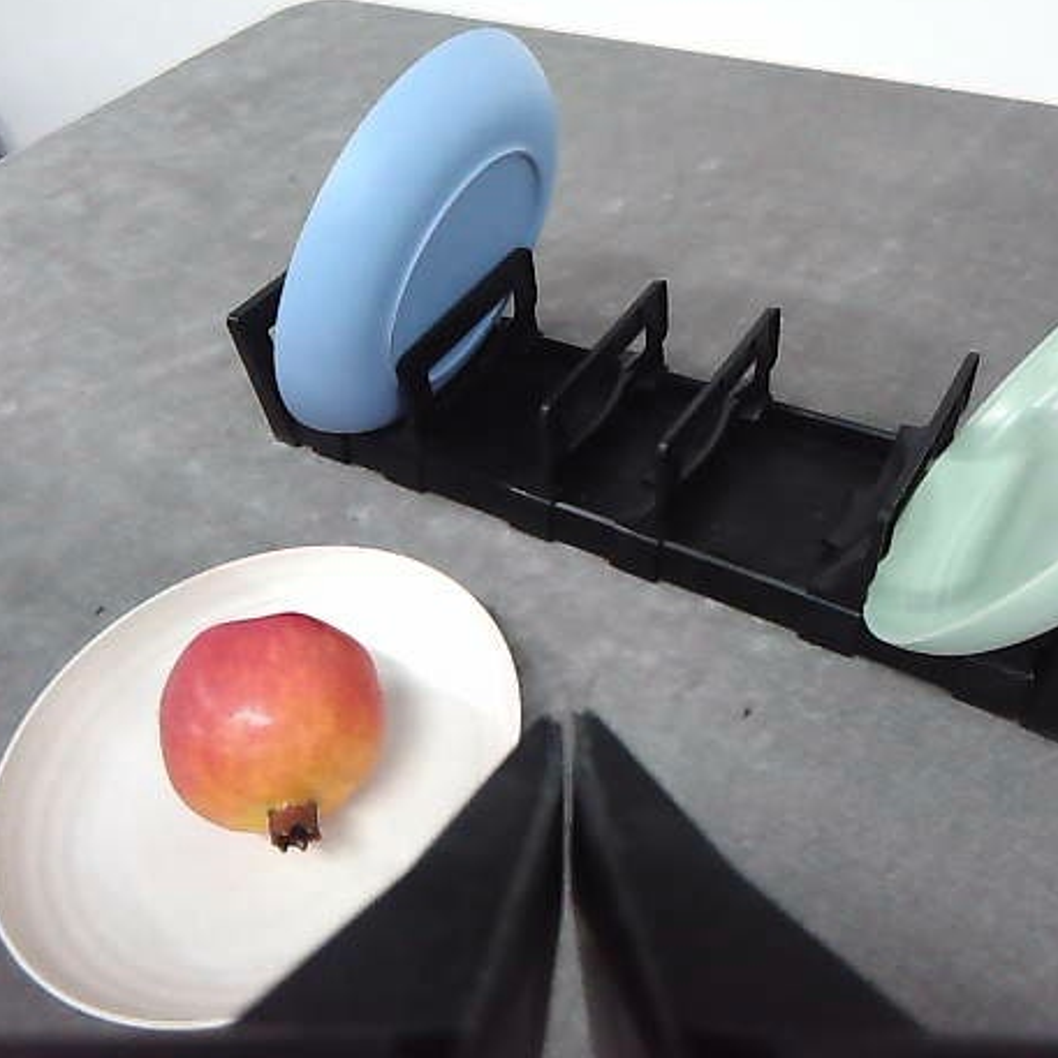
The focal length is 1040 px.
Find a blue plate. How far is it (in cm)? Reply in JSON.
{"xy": [438, 184], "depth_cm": 41.9}
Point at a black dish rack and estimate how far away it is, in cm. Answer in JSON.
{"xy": [725, 491], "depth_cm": 48.5}
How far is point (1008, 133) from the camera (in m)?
0.685
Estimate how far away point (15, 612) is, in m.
0.492
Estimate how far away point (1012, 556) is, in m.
0.390
